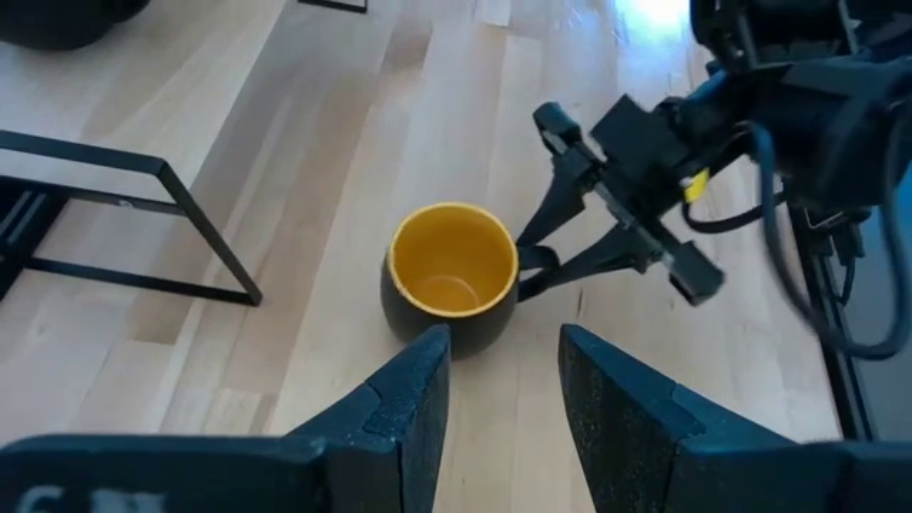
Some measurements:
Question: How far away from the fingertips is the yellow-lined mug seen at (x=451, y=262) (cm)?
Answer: 24.9cm.

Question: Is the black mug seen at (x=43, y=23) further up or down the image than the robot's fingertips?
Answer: Up.

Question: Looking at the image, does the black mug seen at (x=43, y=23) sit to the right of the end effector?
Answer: No.

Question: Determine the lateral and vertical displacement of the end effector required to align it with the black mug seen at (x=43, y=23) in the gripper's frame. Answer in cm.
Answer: Left: 26.3cm; up: 9.6cm.

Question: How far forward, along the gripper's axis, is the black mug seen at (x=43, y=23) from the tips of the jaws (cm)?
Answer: 21.2cm.

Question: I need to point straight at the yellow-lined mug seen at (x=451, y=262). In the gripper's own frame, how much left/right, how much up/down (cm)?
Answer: Left: 1.8cm; down: 6.8cm.

